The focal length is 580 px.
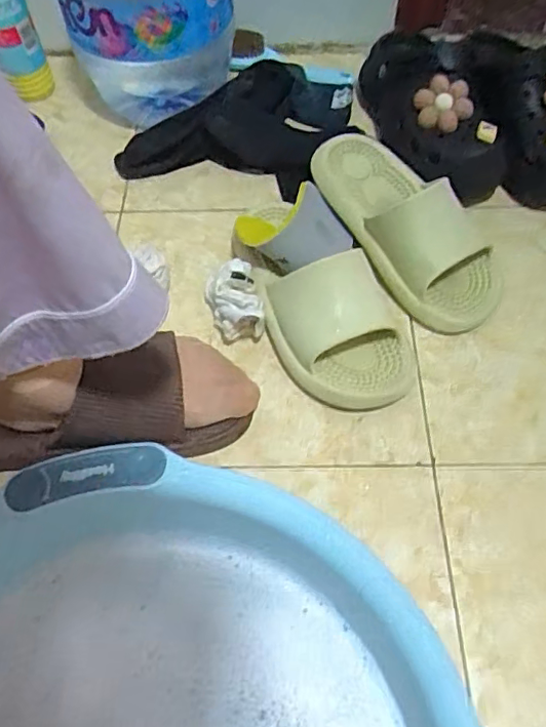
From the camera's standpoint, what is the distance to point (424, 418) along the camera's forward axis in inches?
19.96

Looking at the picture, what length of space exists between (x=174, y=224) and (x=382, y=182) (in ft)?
0.766

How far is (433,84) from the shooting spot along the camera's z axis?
0.592 metres

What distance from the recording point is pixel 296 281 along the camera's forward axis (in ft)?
1.614

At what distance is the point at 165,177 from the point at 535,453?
49.8 cm

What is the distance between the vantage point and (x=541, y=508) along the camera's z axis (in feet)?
1.523

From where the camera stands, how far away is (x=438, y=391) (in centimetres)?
52.1

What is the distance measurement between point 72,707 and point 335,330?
322 millimetres

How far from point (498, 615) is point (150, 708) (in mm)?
251

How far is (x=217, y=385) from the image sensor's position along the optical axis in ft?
1.591

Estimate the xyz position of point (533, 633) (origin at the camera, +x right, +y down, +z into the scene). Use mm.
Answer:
(187, 194, 418)

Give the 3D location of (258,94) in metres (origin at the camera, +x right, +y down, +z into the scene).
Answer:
(-0.019, -0.335, 0.723)

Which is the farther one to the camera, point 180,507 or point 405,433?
point 405,433

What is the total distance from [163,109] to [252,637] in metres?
0.646

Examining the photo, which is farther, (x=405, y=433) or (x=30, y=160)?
(x=405, y=433)

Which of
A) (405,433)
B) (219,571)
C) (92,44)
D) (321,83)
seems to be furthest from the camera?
(321,83)

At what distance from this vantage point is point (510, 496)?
1.543 feet

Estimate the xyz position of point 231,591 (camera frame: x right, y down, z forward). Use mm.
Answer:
(-27, 149, 380)

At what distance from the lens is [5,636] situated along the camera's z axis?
14.41 inches

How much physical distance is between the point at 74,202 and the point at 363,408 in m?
0.314

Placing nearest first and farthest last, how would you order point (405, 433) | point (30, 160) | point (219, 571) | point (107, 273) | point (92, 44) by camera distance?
1. point (30, 160)
2. point (107, 273)
3. point (219, 571)
4. point (405, 433)
5. point (92, 44)

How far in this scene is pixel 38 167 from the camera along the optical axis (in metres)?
0.259

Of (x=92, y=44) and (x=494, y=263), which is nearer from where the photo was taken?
(x=494, y=263)
